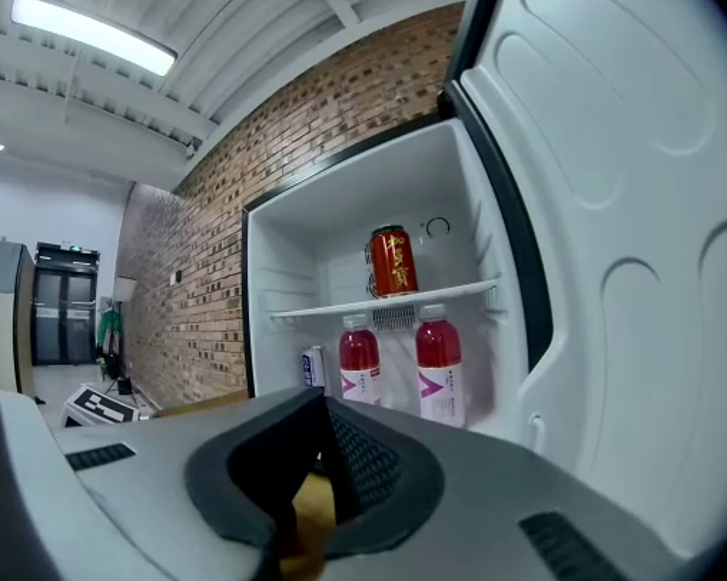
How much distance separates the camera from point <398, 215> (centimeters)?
About 44.5 centimeters
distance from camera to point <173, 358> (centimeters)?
About 135.0 centimeters
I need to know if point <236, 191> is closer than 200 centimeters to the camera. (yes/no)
Yes
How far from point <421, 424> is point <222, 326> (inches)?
About 50.2 inches
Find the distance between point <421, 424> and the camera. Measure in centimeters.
About 7.9 centimeters
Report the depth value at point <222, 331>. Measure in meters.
About 1.048 meters
